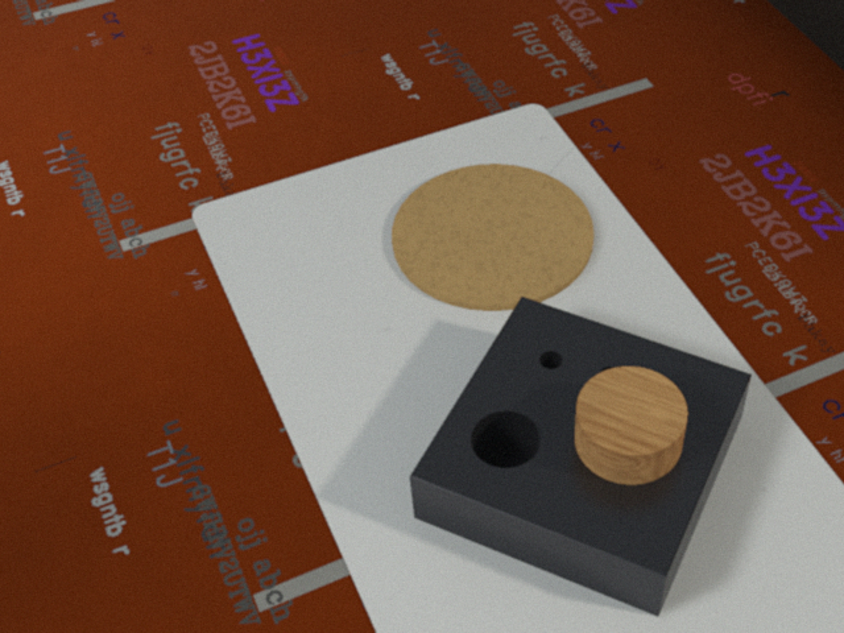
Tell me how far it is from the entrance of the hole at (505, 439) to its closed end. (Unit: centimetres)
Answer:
2.6
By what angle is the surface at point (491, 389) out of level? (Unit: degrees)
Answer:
0
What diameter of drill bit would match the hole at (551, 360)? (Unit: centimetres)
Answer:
1.0
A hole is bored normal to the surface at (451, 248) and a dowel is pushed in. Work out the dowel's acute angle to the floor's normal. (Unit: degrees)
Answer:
0
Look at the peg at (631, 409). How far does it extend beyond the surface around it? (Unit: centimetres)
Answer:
2.0
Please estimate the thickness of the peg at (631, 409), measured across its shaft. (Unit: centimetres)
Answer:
4.4
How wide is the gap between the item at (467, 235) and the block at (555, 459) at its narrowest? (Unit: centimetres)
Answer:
2.0
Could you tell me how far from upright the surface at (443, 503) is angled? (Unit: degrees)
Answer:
0
